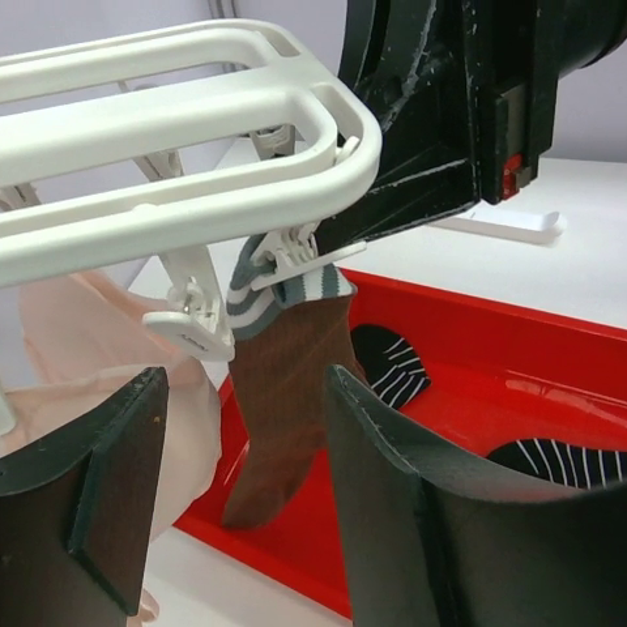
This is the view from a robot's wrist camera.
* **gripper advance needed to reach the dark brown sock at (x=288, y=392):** 7 cm
